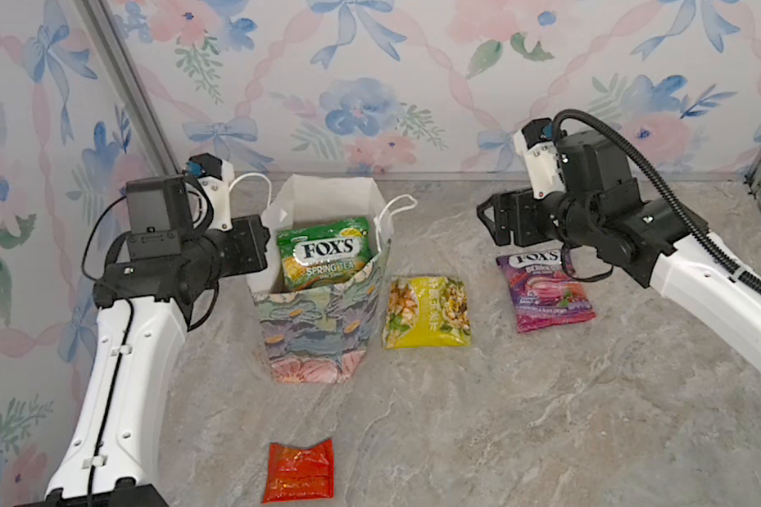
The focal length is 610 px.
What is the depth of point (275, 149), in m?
1.219
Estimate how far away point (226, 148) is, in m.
1.219
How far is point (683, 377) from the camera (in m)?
0.965
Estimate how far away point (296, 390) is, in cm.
94.4
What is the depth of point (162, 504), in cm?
42.1
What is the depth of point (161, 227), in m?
0.604
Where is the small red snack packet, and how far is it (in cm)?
(292, 473), 84.7 cm
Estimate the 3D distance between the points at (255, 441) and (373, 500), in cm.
19.4
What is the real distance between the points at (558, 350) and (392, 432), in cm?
29.7
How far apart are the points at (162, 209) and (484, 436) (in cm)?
55.6
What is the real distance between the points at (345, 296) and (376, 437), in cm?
24.8
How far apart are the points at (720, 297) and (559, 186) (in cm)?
26.2
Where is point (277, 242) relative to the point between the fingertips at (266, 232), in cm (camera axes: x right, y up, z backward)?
1.0, -1.3, -1.8
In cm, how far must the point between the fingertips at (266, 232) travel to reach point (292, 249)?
4.4
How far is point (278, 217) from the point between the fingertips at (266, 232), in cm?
5.6
